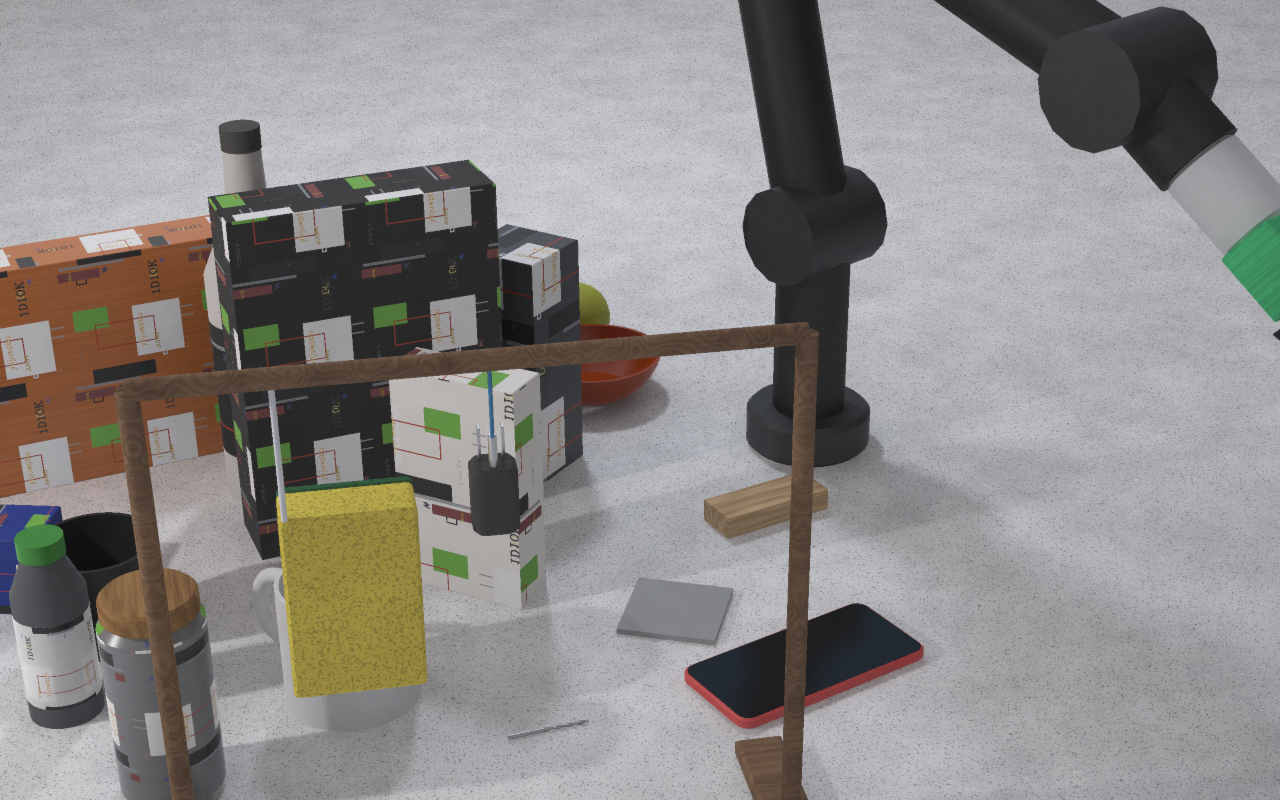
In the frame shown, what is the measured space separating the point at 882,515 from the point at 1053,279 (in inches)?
20.85

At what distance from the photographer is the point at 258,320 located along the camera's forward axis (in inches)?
52.98

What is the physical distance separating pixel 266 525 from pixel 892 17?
169.4cm

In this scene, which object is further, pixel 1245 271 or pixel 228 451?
pixel 228 451

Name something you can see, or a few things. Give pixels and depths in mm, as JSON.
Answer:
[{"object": "plug", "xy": [494, 489], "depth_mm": 992}, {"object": "sponge", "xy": [353, 586], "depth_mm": 1007}]

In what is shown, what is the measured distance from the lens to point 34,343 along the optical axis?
147.6 centimetres

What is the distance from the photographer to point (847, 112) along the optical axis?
2.412 metres

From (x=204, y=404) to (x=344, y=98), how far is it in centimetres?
100.3

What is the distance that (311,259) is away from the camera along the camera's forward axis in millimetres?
1343

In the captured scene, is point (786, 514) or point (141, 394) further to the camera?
point (786, 514)

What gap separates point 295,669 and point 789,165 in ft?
2.078

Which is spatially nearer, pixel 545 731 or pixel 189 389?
pixel 189 389

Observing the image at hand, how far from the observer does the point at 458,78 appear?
2.558 meters

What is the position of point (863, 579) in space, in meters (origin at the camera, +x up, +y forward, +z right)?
(-0.132, 1.396, 0.165)

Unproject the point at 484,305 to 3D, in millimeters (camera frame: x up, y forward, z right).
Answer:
(70, 1413, -116)

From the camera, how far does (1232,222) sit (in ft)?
3.853

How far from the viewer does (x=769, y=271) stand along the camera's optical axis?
4.936 feet

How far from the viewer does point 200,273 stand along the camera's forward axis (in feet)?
4.963
